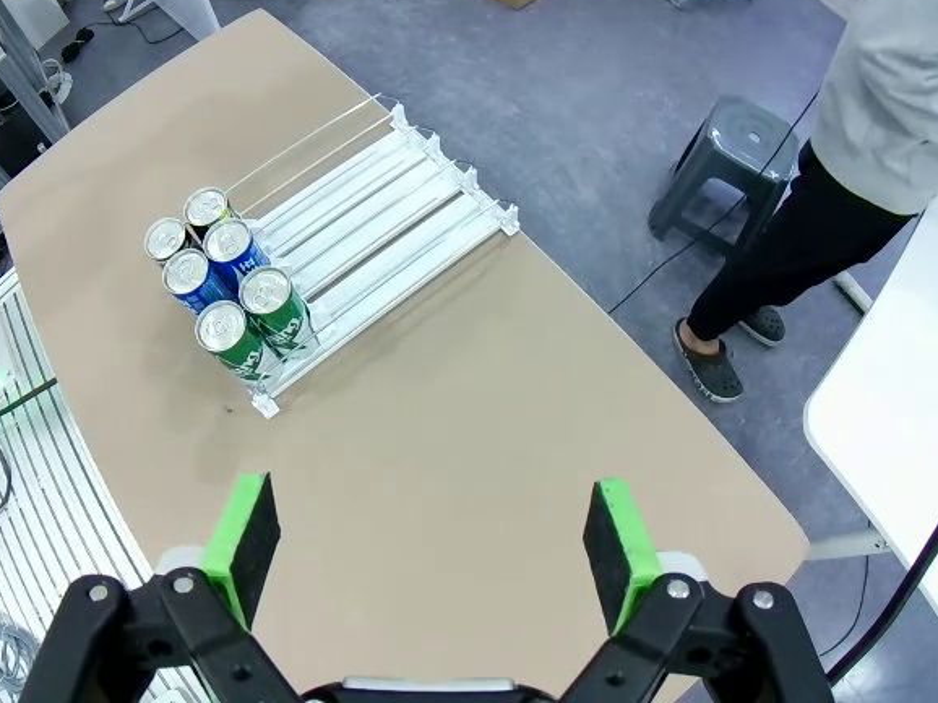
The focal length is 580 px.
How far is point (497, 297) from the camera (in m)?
0.677
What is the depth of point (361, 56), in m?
2.044
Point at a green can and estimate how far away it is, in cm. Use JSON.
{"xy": [276, 306], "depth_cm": 53.7}
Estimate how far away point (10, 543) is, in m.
0.723
